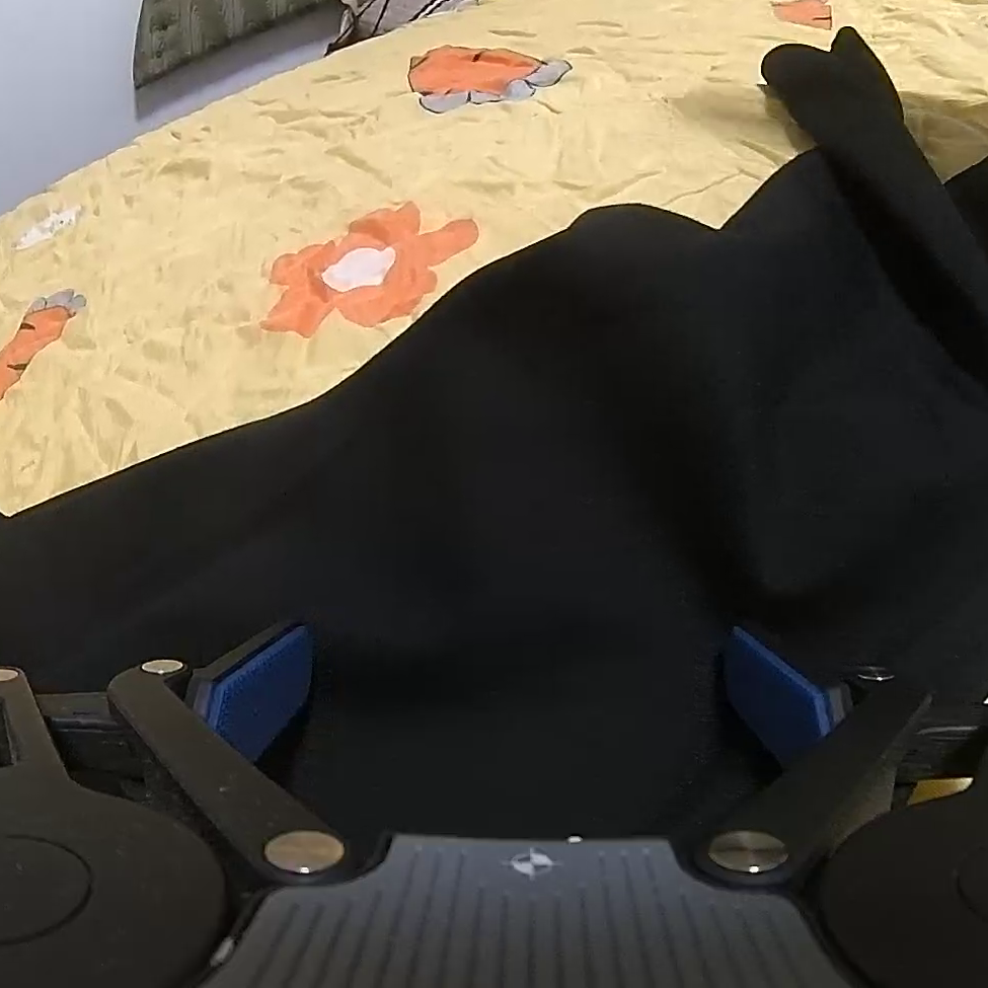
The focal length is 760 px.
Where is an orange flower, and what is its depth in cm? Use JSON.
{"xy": [372, 276], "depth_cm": 29.7}
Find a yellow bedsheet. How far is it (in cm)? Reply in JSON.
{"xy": [225, 267], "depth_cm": 34.0}
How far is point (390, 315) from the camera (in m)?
0.272
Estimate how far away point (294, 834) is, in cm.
6.3
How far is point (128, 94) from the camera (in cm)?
108.3
